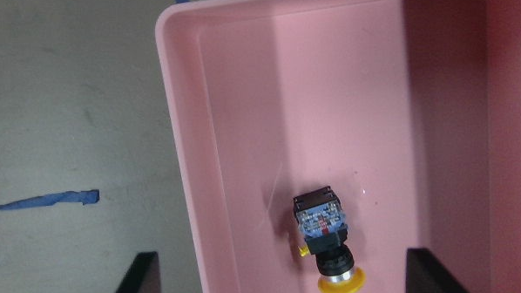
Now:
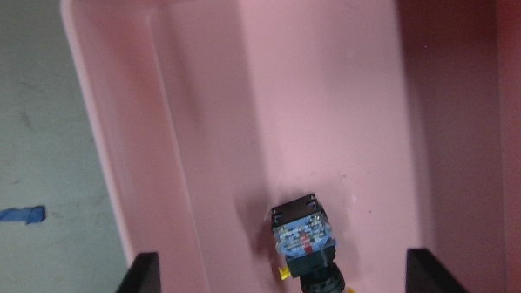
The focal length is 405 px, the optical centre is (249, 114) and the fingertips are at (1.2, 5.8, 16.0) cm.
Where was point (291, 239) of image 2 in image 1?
[311, 222]
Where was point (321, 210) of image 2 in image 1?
[337, 198]
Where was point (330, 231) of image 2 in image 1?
[344, 216]
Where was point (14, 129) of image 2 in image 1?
[77, 124]
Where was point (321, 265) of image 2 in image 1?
[335, 244]
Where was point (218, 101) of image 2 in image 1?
[252, 105]
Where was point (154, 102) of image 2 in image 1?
[200, 104]
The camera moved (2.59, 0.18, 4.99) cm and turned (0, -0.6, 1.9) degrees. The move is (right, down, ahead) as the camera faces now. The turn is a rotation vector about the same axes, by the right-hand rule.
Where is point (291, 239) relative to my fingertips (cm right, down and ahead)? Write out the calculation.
Same point in image 1: (311, 222)
Lens distortion: small
Without the rotation = (311, 222) rotated by (0, 0.6, -1.9) degrees = (319, 220)
Disparity in x = 319 - 291 = 28 px
Pixels from centre = 319 - 249 = 70 px
Depth = (focal length * move right - pixels from centre * move ahead) / disparity = (405 * 2.59 - 70 * 4.99) / 28 = (1048.95 - 349.3) / 28 = 699.65 / 28 = 25.0 cm
Right of the camera = (x - centre x) * depth / focal length = (291 - 249) * 25.0 / 405 = 2.6 cm
Down from the camera = (y - centre y) * depth / focal length = (239 - 114) * 25.0 / 405 = 7.7 cm
Offset = (right, down, depth) - fingertips = (2.6, 7.7, 25.0) - (1.2, 5.8, 16.0) = (1.4, 1.9, 9.0) cm
Is that point where the fingertips would close? no
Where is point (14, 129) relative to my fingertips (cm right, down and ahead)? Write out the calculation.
Same point in image 1: (77, 124)
Lens distortion: small
Without the rotation = (77, 124) rotated by (0, 0.6, -1.9) degrees = (82, 130)
Disparity in x = 82 - 14 = 68 px
Pixels from centre = 82 - 249 = -167 px
Depth = (focal length * move right - pixels from centre * move ahead) / disparity = (405 * 2.59 - (-167) * 4.99) / 68 = (1048.95 - (-833.33)) / 68 = 1882.28 / 68 = 27.7 cm
Right of the camera = (x - centre x) * depth / focal length = (14 - 249) * 27.7 / 405 = -16.1 cm
Down from the camera = (y - centre y) * depth / focal length = (129 - 114) * 27.7 / 405 = 1.0 cm
Offset = (right, down, depth) - fingertips = (-16.1, 1.0, 27.7) - (1.2, 5.8, 16.0) = (-17.3, -4.8, 11.7) cm
Is that point where the fingertips would close? no
